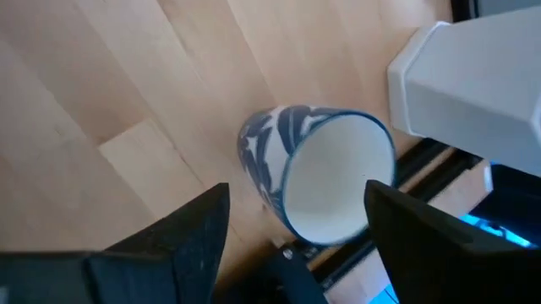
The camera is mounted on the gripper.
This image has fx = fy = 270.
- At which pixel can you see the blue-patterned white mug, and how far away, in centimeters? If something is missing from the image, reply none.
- (317, 172), 15 centimetres
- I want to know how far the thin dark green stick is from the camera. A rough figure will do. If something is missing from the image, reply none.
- none
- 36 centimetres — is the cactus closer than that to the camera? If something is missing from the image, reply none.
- none
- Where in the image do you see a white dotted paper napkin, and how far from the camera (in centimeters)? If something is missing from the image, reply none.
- none
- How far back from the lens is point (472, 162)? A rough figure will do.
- 35 centimetres
